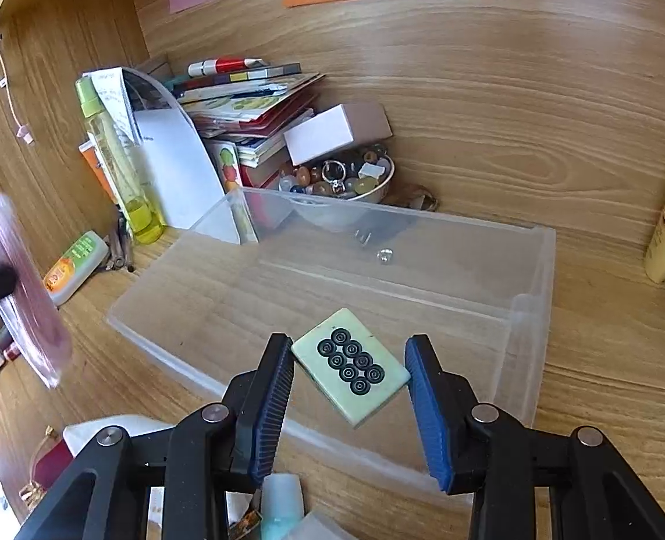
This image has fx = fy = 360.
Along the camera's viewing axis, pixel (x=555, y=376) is 20.1 centimetres out.
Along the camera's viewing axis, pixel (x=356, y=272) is 30.5 centimetres out.
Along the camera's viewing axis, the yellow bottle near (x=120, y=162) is 34.1 centimetres out.
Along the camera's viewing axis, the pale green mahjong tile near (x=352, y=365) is 11.0 centimetres out.
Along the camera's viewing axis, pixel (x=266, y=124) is 29.1 centimetres out.
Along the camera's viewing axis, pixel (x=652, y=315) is 20.6 centimetres out.
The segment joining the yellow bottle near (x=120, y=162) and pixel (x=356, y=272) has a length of 28.9 centimetres.
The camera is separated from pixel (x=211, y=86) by 32.6 centimetres.
